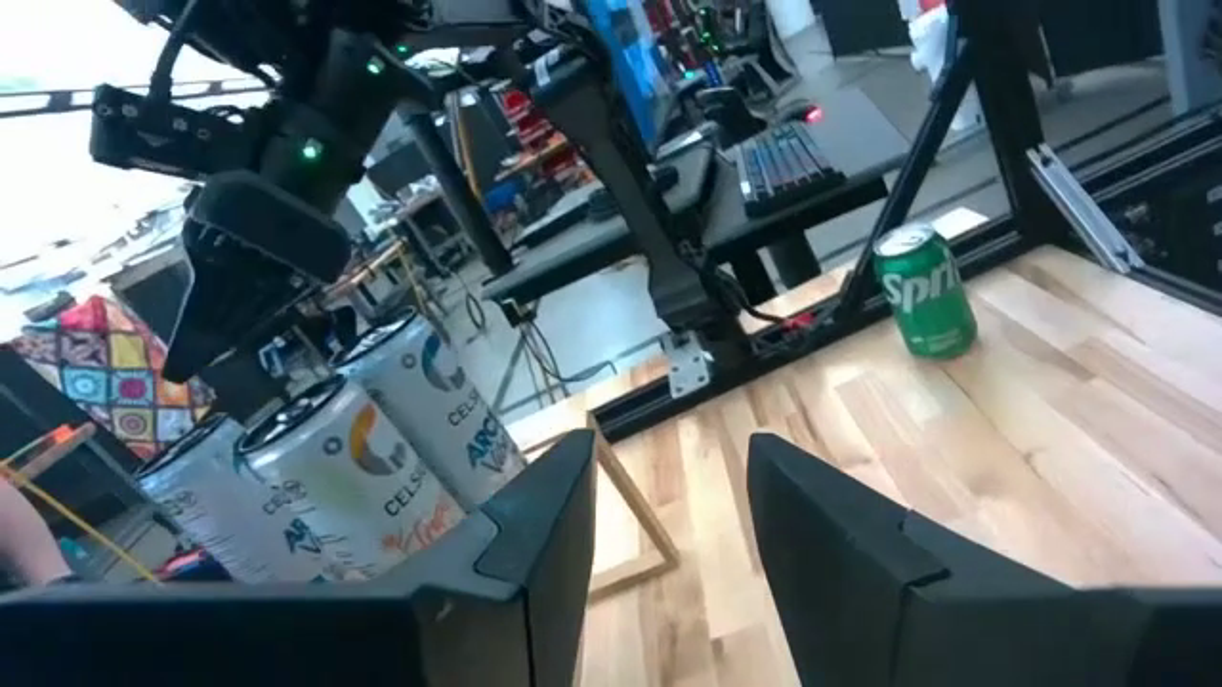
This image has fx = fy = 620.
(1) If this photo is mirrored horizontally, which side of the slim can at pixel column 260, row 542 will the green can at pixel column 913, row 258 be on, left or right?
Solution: left
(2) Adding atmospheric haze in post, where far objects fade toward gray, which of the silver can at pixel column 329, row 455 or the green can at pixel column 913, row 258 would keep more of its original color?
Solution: the silver can
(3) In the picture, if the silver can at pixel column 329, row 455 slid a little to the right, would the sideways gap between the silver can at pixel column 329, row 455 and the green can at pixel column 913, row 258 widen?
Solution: no
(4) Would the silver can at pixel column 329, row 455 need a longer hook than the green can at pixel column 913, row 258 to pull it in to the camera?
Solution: no
